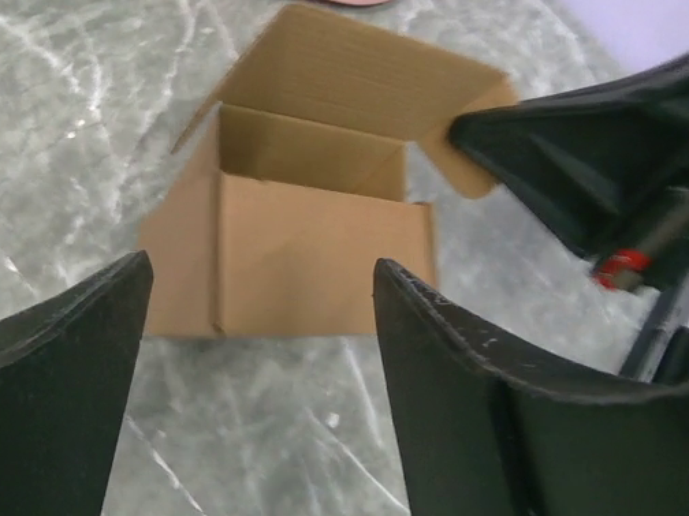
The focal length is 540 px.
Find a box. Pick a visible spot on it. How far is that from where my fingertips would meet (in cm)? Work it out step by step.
Where the fingertips would meet: at (259, 269), depth ≈ 14.9 cm
Box: at (285, 208), depth ≈ 21.2 cm
Ahead = object depth - fingertip depth = 21.2 - 14.9 = 6.3 cm
Right of the fingertips ≈ 0.7 cm
Down from the fingertips ≈ -1.7 cm
Straight-line distance = √(ahead² + right² + down²) = √(6.3² + 0.7² + (-1.7)²) = 6.6 cm
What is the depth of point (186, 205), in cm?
22.9
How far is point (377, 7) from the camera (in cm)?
46.8
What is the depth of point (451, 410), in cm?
8.1
